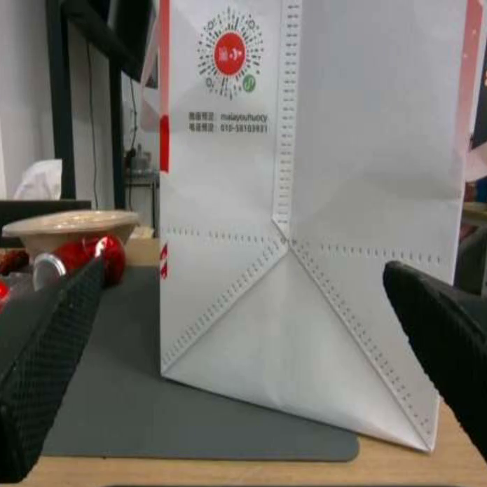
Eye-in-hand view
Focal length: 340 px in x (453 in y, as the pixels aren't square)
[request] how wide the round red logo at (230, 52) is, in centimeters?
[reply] 2.2 centimeters
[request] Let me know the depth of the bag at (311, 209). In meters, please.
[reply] 0.224 meters
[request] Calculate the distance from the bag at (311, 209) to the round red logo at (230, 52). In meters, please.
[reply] 0.097 meters
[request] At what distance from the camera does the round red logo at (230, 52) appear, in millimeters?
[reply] 232 millimeters
